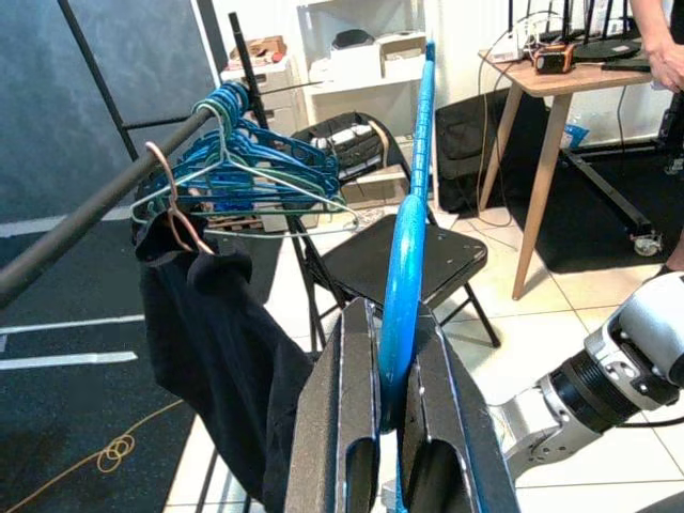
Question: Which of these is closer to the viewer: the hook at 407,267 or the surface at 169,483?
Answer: the hook at 407,267

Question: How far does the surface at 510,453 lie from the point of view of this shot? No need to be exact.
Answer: approximately 34 centimeters

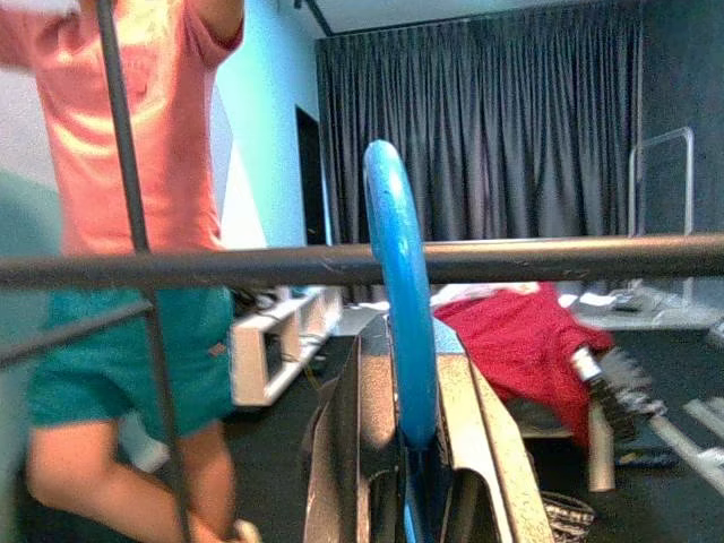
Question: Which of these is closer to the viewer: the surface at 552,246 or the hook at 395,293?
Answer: the hook at 395,293

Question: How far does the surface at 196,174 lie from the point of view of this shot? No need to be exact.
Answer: approximately 90 centimeters

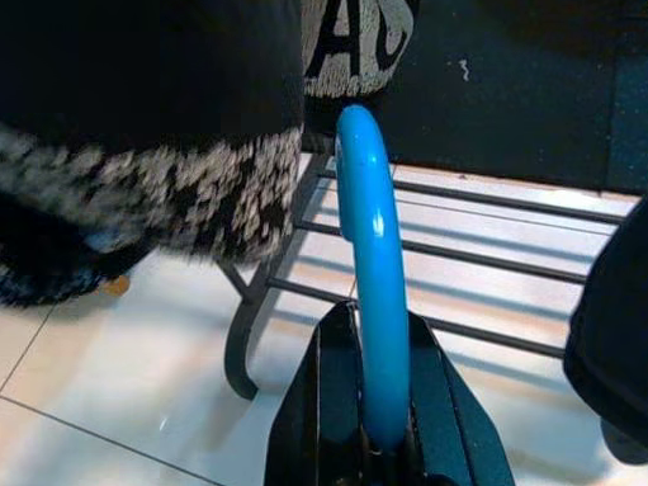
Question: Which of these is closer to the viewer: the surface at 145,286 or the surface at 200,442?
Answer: the surface at 200,442

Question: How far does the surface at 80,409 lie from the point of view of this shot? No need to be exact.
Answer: approximately 80 centimeters

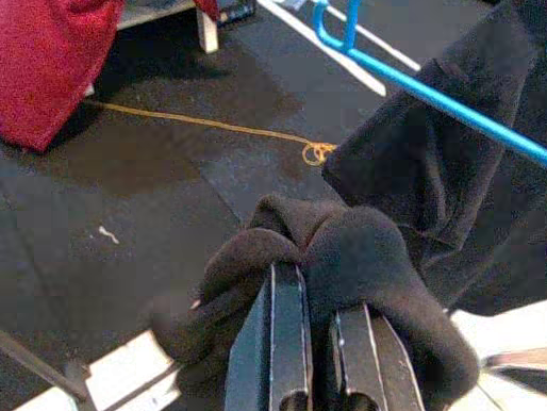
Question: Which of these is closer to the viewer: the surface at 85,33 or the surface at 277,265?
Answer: the surface at 277,265

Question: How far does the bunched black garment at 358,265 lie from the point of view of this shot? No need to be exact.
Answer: approximately 9 centimeters

